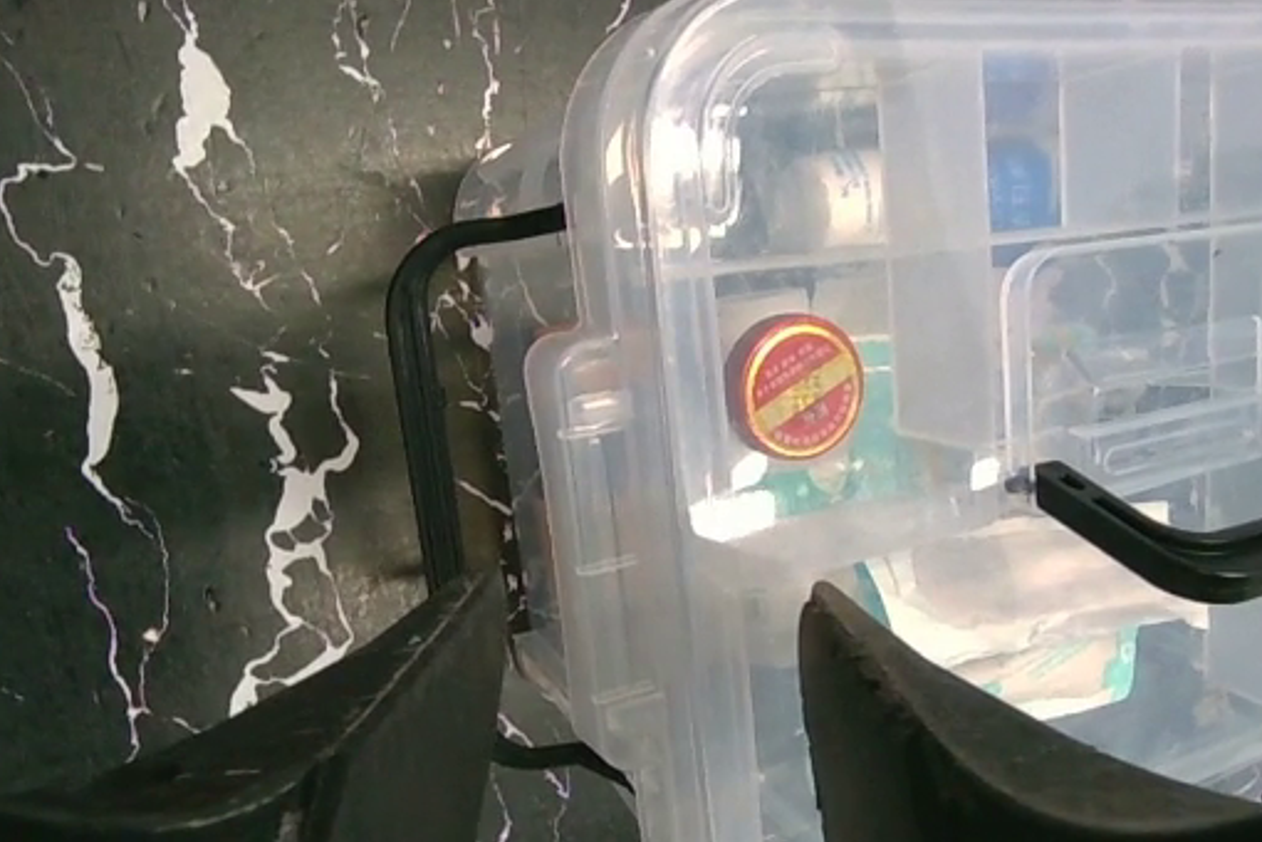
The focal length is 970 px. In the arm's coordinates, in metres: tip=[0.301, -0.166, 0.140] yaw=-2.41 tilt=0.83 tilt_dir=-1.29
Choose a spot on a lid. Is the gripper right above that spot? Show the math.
Lid: at (919, 236)
Spot straight below the gripper: (645, 595)
Error right in the picture: about 0.044 m
Error up in the picture: about 0.055 m
Picture right, in the arm's axes = (cos(yaw), sin(yaw)) = (cos(-2.41), sin(-2.41)) = (-0.744, -0.668)
Picture up, in the arm's axes = (-sin(yaw), cos(yaw)) = (0.668, -0.744)
Move = error right * picture right + error up * picture up = 0.044 * (-0.744, -0.668) + 0.055 * (0.668, -0.744) = (0.004, -0.070) m
New position = tip + move = (0.301, -0.166) + (0.004, -0.070) = (0.305, -0.236) m
Distance to move = sqrt(0.004^2 + (-0.070)^2) = 0.070 m
Lined up (within 0.02 m)? 0.070 >= 0.02, so no
